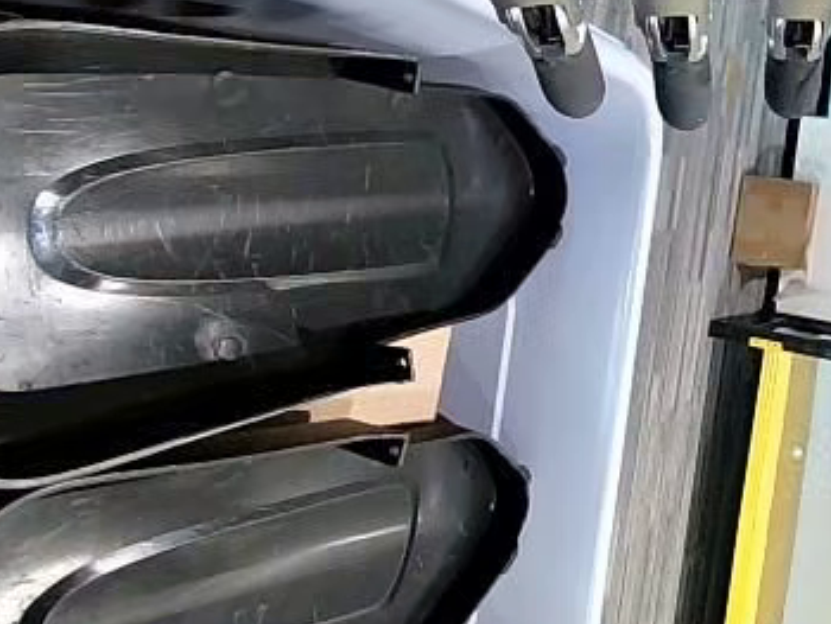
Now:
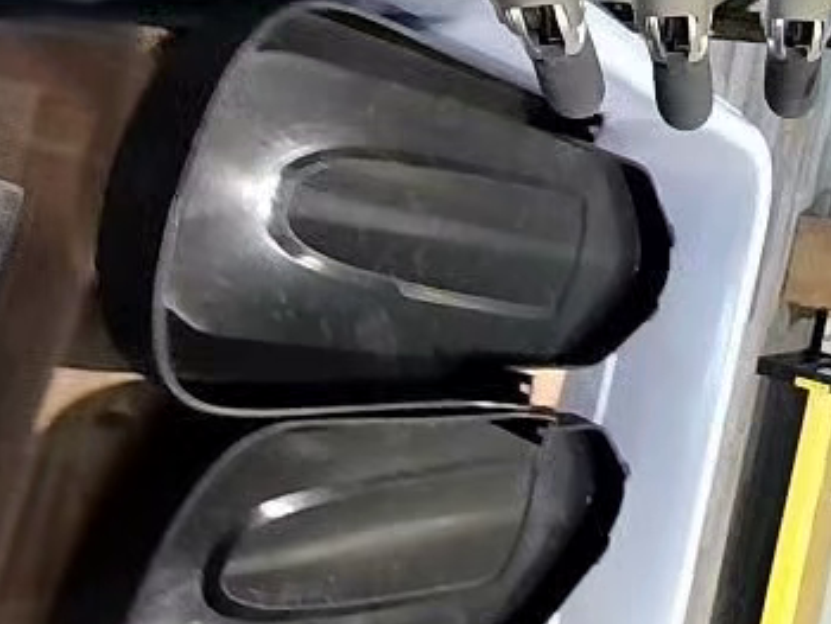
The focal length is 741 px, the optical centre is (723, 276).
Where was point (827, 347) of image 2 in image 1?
[780, 306]
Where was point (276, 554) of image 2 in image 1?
[103, 617]
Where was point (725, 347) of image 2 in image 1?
[623, 334]
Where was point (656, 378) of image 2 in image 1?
[554, 372]
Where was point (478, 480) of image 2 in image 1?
[346, 506]
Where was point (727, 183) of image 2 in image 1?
[612, 161]
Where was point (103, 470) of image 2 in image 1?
out of view
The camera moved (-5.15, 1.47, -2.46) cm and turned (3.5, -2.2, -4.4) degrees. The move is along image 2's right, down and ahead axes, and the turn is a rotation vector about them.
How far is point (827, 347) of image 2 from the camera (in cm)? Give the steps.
In image 1: (780, 306)
Lens distortion: small
Without the rotation = (780, 306) rotated by (-3.5, 2.2, 4.4) degrees = (805, 357)
Disparity in x = 805 − 827 = -22 px
Pixels from centre = 805 − 723 = 82 px
Depth = (focal length × move right − pixels from centre × move ahead) ÷ disparity = (741 × (-5.15) − 82 × (-2.46)) ÷ (-22) = (-3816.15 − (-201.72)) ÷ (-22) = -3614.43 ÷ (-22) = 164.3 cm
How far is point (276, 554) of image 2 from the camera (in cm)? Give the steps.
In image 1: (103, 617)
Lens distortion: small
Without the rotation = (103, 617) rotated by (-3.5, 2.2, 4.4) degrees = (108, 613)
Disparity in x = 108 − 276 = -168 px
Pixels from centre = 108 − 723 = -615 px
Depth = (focal length × move right − pixels from centre × move ahead) ÷ disparity = (741 × (-5.15) − (-615) × (-2.46)) ÷ (-168) = (-3816.15 − 1512.9) ÷ (-168) = -5329.05 ÷ (-168) = 31.7 cm
